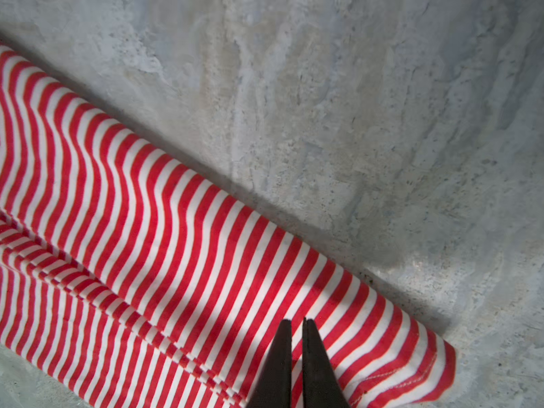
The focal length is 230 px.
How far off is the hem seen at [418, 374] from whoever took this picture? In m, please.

About 0.098 m.

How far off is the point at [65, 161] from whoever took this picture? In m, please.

About 0.130 m.

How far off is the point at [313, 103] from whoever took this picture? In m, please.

About 0.100 m.

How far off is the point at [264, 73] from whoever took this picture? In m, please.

About 0.102 m.

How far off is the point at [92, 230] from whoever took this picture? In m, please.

About 0.136 m.

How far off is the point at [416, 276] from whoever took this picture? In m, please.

About 0.106 m.

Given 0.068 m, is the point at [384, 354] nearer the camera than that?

No.

